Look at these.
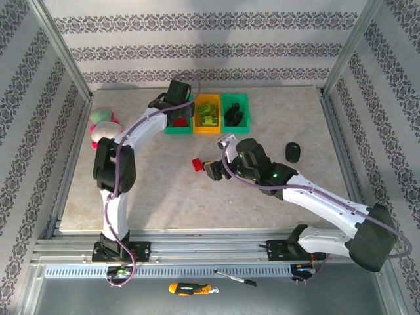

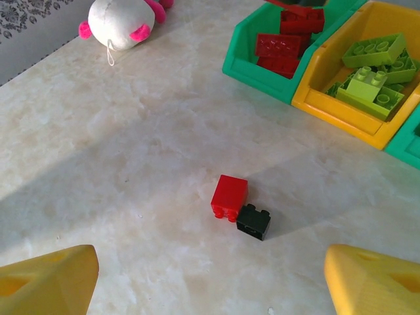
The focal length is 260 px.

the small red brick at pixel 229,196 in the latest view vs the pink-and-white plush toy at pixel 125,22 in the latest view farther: the pink-and-white plush toy
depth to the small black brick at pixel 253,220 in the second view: 0.27 m
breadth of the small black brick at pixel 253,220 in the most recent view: 0.03 m
